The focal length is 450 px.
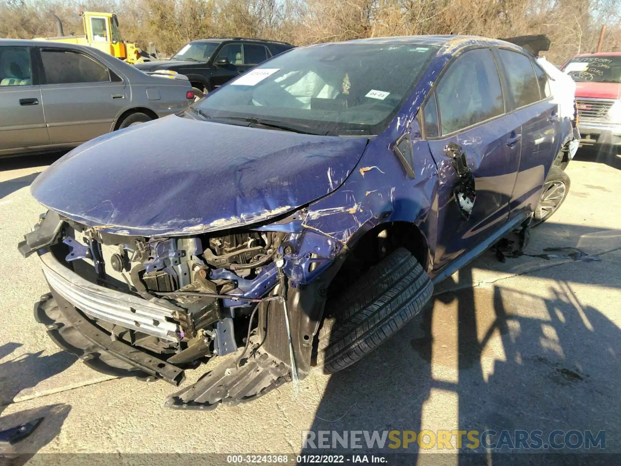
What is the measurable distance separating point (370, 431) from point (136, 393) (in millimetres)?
1276

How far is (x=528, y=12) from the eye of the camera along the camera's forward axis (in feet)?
53.8

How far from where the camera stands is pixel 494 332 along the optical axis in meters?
3.06

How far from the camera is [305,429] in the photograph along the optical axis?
2260 mm

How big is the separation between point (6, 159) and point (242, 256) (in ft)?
22.8

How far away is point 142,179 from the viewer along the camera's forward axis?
6.82 feet

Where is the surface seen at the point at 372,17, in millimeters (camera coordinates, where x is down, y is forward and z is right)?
(-7234, 15258, 2074)

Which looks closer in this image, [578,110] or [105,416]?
[105,416]

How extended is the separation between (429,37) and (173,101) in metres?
4.76

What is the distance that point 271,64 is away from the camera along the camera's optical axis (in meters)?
3.57

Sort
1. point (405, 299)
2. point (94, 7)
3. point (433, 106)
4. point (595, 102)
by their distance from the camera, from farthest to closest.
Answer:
1. point (94, 7)
2. point (595, 102)
3. point (433, 106)
4. point (405, 299)

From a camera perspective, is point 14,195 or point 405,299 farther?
point 14,195

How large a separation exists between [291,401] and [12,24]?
1989 inches

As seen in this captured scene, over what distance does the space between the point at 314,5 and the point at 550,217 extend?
46.7 ft

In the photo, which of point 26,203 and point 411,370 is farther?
point 26,203

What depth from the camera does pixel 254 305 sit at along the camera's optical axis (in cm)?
212

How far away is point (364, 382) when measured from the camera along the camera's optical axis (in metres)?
2.59

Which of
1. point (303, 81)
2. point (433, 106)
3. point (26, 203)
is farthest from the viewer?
point (26, 203)

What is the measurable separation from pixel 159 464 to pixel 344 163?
63.3 inches

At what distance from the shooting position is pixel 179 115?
325 cm

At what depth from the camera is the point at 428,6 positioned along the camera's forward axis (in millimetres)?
14125

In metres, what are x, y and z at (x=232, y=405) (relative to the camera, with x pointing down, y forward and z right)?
(0.77, 2.03, -0.35)

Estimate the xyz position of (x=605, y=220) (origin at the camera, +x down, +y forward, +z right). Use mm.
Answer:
(-143, 5219, 3394)
